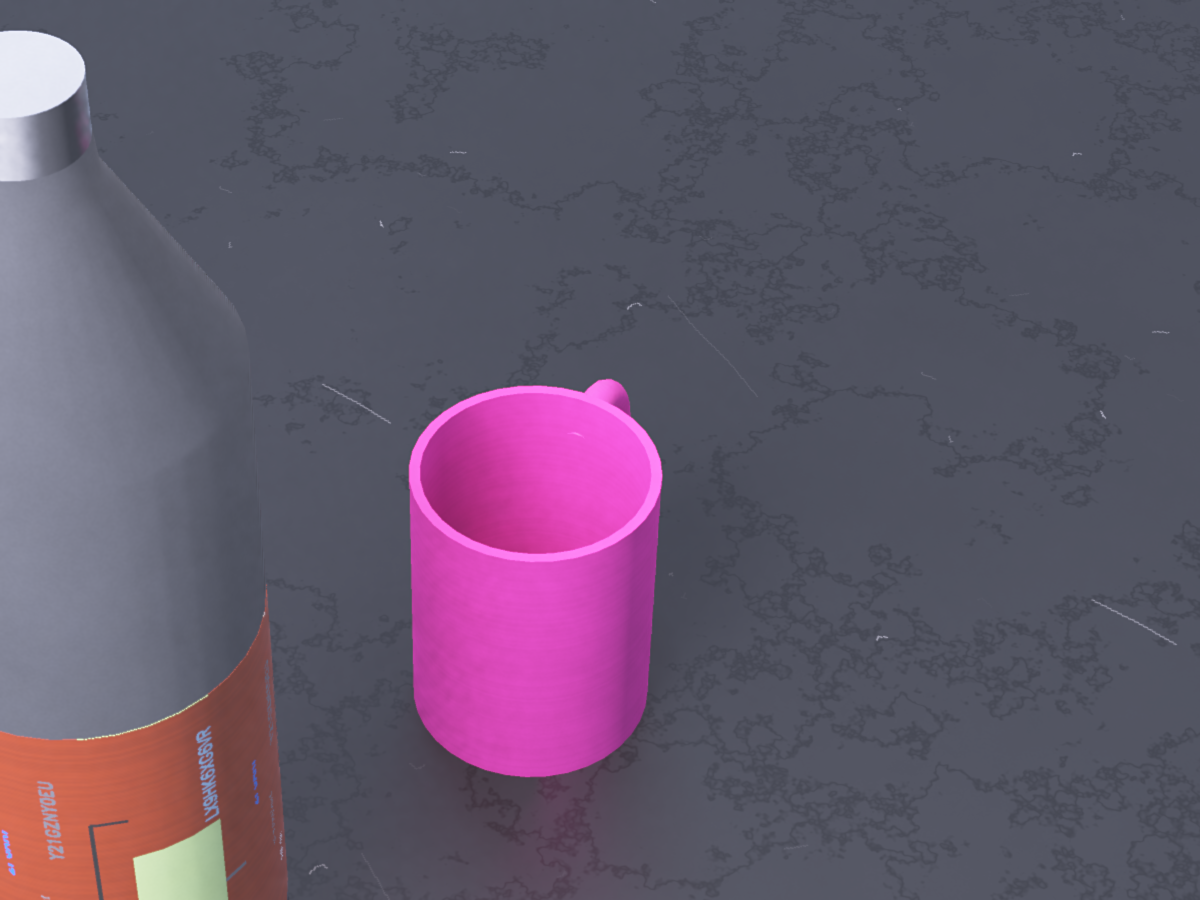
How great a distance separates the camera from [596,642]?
2.626 feet

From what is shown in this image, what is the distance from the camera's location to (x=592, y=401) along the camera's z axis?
0.818 meters

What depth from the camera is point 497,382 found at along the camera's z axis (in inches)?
37.85

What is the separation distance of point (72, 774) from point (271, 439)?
302 mm

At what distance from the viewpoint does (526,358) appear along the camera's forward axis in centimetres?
97.1

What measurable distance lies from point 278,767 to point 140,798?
0.211ft

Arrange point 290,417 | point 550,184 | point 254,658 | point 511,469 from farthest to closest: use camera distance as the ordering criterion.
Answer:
point 550,184 > point 290,417 > point 511,469 > point 254,658

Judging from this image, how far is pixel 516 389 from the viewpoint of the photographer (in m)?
0.821

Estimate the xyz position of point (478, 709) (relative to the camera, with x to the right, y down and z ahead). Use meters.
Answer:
(-0.036, 0.077, 0.818)

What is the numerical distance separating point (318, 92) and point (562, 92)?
9.5 centimetres

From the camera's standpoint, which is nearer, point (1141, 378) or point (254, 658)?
point (254, 658)

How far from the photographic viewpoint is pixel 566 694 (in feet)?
2.659

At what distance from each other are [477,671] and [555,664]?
0.024 meters

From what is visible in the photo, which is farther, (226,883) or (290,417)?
(290,417)

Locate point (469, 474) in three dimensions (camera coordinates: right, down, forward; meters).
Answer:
(-0.039, 0.007, 0.834)

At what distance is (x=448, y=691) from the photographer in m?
0.821

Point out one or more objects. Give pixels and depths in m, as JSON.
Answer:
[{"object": "mug", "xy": [533, 621], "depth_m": 0.786}]

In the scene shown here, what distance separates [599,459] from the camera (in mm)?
830
